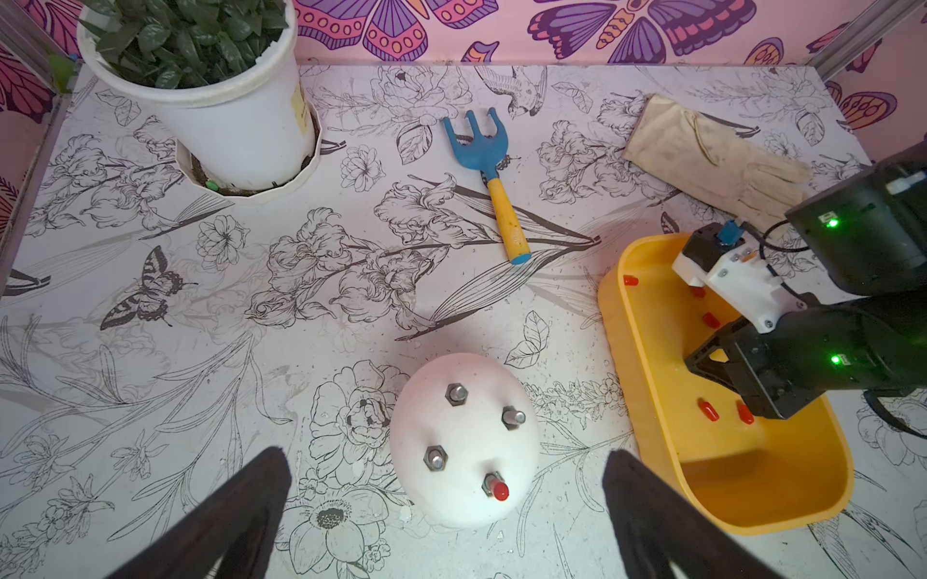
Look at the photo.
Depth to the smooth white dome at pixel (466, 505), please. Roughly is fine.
about 21 cm
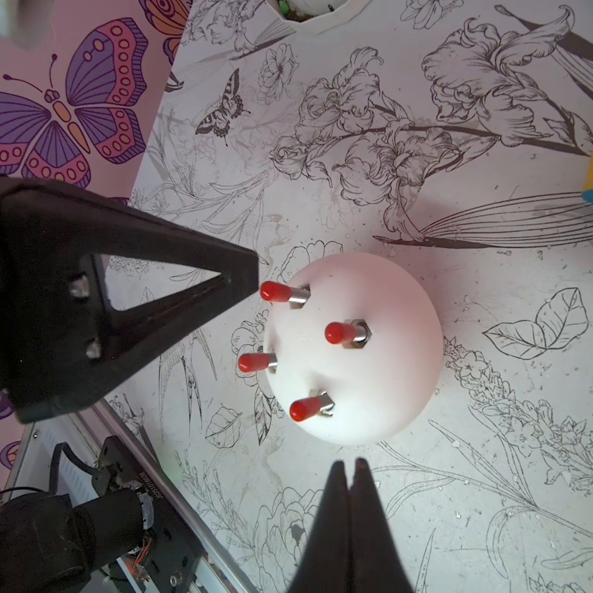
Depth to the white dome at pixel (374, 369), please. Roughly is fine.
about 17 cm
